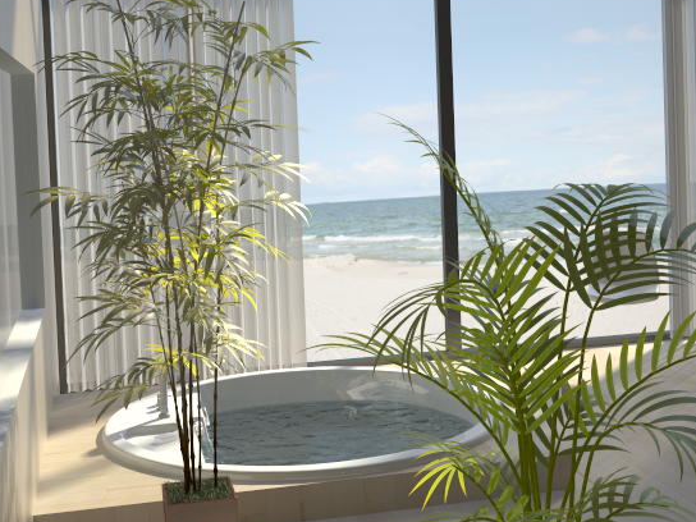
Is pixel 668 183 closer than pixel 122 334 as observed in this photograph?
No

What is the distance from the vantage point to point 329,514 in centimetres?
387

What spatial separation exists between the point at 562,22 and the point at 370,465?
13.4m

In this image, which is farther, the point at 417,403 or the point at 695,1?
the point at 695,1

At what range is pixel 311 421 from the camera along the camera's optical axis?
5012 mm

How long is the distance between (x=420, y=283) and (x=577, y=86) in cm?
370

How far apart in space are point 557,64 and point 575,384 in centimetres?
1147

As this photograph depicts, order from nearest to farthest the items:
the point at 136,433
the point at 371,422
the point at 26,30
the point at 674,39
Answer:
1. the point at 26,30
2. the point at 136,433
3. the point at 371,422
4. the point at 674,39

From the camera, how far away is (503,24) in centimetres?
1627

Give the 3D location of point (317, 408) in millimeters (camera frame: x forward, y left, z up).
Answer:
(5226, 134, -665)

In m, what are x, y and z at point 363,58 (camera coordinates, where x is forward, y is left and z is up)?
(16.23, -0.23, 2.94)

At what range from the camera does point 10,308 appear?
3.70 meters

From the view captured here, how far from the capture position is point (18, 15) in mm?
3861

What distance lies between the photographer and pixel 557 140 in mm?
16450

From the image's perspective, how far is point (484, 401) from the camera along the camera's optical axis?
2.29 metres

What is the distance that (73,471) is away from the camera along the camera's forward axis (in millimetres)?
4098

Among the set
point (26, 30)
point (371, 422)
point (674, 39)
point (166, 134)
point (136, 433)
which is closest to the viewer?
point (166, 134)

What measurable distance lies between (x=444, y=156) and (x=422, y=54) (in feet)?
34.5

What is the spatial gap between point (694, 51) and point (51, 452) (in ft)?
13.2

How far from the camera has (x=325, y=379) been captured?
538 centimetres

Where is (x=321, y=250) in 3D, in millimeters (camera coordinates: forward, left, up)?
(16495, 377, 165)

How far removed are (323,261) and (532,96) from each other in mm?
3903
